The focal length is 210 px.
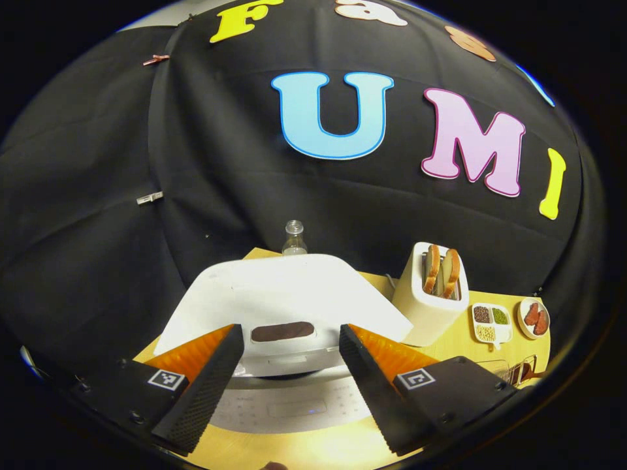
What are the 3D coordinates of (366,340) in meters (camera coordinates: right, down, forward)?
(0.038, 0.080, 0.123)

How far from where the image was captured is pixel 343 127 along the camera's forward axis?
1.589 ft

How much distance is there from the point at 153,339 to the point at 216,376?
1.00 meters

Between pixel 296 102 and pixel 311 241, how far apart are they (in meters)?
0.48

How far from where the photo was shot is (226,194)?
64.9 centimetres

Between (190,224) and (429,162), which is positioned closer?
(429,162)

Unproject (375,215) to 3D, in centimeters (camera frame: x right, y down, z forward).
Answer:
(17.5, -6.2, 57.1)

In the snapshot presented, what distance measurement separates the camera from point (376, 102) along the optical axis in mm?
420

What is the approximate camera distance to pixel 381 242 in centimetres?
60.1

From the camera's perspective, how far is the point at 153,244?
2.171 feet

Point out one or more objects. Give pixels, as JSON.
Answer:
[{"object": "small glass bottle", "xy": [294, 239]}]

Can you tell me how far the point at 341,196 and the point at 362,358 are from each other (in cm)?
51.6

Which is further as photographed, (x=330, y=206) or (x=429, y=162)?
(x=330, y=206)

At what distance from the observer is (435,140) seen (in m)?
0.42

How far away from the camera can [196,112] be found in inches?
20.08

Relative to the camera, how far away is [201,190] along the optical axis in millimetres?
656

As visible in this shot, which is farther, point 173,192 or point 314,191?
point 173,192

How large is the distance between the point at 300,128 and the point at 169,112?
0.52m
